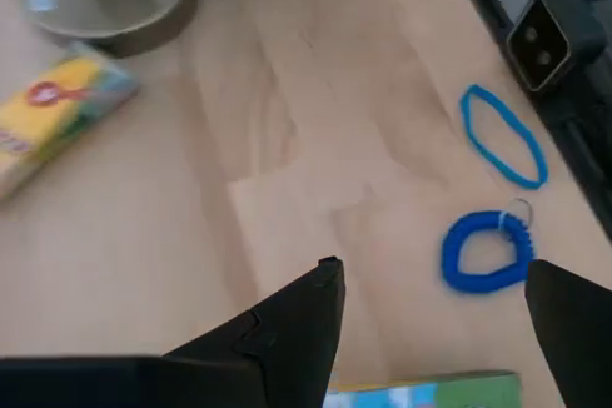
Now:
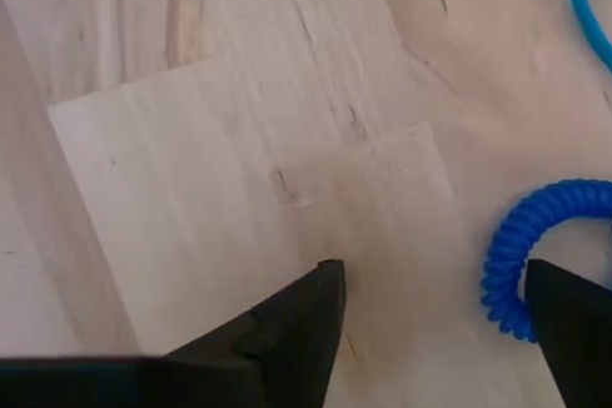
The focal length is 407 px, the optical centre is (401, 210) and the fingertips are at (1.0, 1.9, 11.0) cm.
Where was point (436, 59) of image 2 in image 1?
[406, 162]
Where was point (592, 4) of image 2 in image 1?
[477, 133]
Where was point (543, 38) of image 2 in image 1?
[456, 148]
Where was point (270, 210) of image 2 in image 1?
[328, 231]
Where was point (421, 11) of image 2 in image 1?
[398, 142]
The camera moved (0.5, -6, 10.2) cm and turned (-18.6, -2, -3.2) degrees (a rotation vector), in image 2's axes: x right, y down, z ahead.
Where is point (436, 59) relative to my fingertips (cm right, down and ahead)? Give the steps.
In image 1: (406, 162)
Lens distortion: small
Without the rotation = (406, 162) rotated by (18.6, 2, 3.2) degrees = (428, 18)
Shift in y = 18 − 59 = -41 px
Pixels from centre = 18 − 210 = -192 px
Depth = (focal length × move down − pixels from centre × move ahead) ÷ shift = (407 × (-6) − (-192) × 10.2) ÷ (-41) = (-2442 − (-1958.4)) ÷ (-41) = -483.6 ÷ (-41) = 11.8 cm
Right of the camera = (x − centre x) × depth ÷ focal length = (436 − 401) × 11.8 ÷ 407 = 1.0 cm
Down from the camera = (y − centre y) × depth ÷ focal length = (59 − 210) × 11.8 ÷ 407 = -4.4 cm
Offset = (right, down, depth) − fingertips = (1.0, -4.4, 11.8) − (1.0, 1.9, 11.0) = (0.0, -6.3, 0.8) cm
Between the fingers? no
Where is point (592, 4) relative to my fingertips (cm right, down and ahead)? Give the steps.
In image 1: (477, 133)
Lens distortion: small
Without the rotation = (477, 133) rotated by (18.6, 2, 3.2) degrees = (511, -14)
Shift in x = 511 − 592 = -81 px
Pixels from centre = 511 − 401 = 110 px
Depth = (focal length × move right − pixels from centre × move ahead) ÷ shift = (407 × 0.5 − 110 × 10.2) ÷ (-81) = (203.5 − 1122) ÷ (-81) = -918.5 ÷ (-81) = 11.3 cm
Right of the camera = (x − centre x) × depth ÷ focal length = (592 − 401) × 11.3 ÷ 407 = 5.3 cm
Down from the camera = (y − centre y) × depth ÷ focal length = (4 − 210) × 11.3 ÷ 407 = -5.7 cm
Offset = (right, down, depth) − fingertips = (5.3, -5.7, 11.3) − (1.0, 1.9, 11.0) = (4.3, -7.6, 0.3) cm
Between the fingers? no
